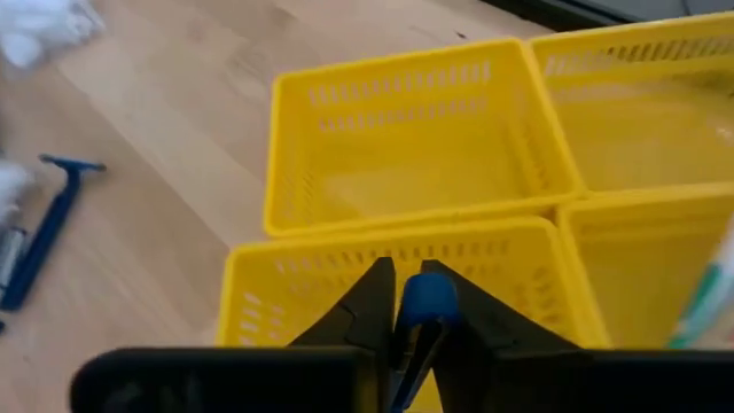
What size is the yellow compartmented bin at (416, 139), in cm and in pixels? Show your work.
Real size ≈ 15.5 cm
Edge pixels: (271, 150), (557, 123)
Size in the image = √((557 − 271)² + (150 − 123)²) = 287 px
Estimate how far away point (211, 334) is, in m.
0.223
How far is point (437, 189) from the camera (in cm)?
24.9
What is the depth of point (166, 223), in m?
0.264
